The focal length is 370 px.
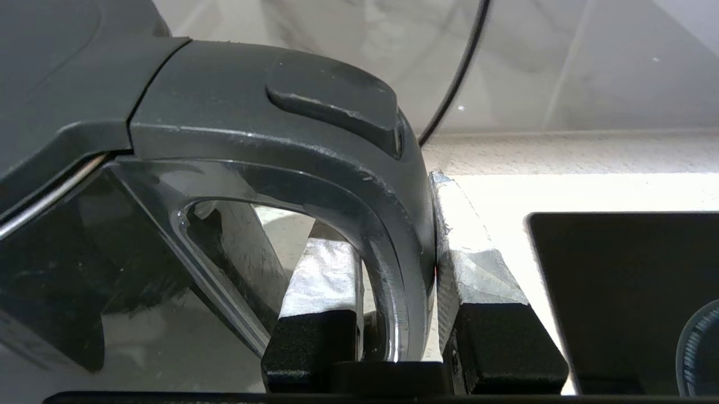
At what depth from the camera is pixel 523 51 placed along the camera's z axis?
12.39 inches

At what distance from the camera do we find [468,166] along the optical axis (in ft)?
1.304

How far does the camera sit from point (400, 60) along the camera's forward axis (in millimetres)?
332

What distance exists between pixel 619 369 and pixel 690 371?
4.7 cm

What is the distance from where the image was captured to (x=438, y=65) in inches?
13.05

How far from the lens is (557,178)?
1.284 ft

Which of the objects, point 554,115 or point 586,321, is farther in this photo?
point 554,115

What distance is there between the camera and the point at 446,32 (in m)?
0.310

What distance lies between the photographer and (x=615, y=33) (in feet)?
0.980

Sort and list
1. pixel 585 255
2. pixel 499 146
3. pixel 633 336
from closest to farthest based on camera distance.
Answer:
pixel 633 336 < pixel 585 255 < pixel 499 146

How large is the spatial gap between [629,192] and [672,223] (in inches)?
1.84

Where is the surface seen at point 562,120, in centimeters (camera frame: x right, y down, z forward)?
(20.1, -8.6, 36.2)

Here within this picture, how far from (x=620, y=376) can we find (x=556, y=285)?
77mm

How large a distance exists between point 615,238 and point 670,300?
0.066 m

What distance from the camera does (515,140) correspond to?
0.383 meters

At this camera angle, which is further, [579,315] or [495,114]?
[495,114]

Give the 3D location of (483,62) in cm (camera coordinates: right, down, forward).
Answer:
(11.0, -12.8, 32.4)

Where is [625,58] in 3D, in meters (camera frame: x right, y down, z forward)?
(0.228, -0.128, 0.312)

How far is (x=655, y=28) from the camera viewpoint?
0.964ft

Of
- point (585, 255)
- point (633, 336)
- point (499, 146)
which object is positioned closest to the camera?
point (633, 336)

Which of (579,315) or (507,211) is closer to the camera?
(579,315)

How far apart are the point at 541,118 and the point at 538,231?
112mm

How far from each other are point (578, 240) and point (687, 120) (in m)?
0.161
